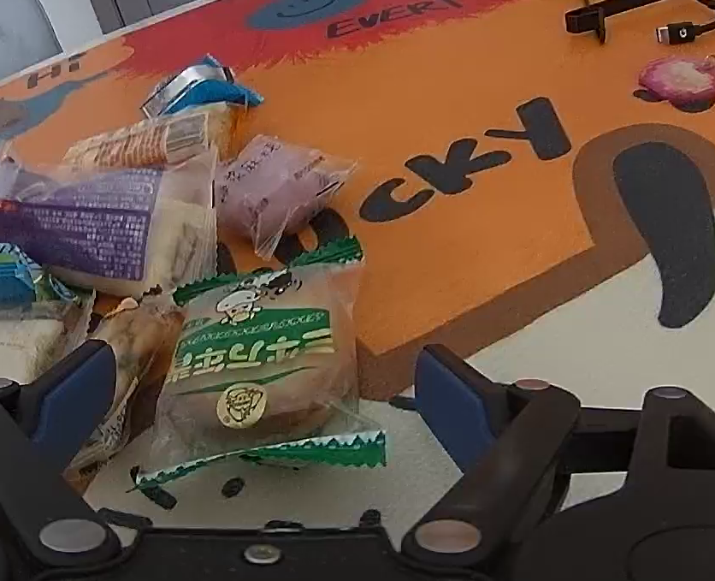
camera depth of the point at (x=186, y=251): 19.5 centimetres
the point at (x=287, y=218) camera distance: 20.5 centimetres
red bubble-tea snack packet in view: false
